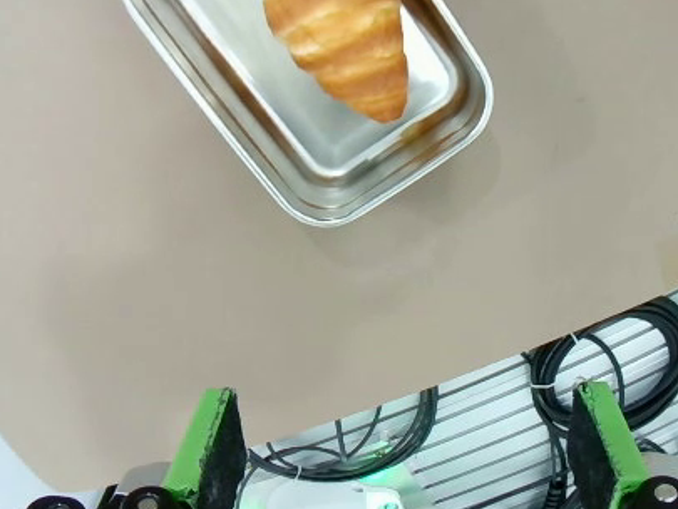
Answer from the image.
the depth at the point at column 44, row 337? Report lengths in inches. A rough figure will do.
Approx. 17 inches

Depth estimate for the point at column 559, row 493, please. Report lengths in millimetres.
Approx. 646 millimetres

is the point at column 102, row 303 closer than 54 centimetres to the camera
Yes

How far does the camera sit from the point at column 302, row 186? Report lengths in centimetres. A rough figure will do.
Approx. 36 centimetres

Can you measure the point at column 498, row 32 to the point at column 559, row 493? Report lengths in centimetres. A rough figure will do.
Approx. 55 centimetres

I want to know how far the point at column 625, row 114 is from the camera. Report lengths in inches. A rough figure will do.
Approx. 13 inches

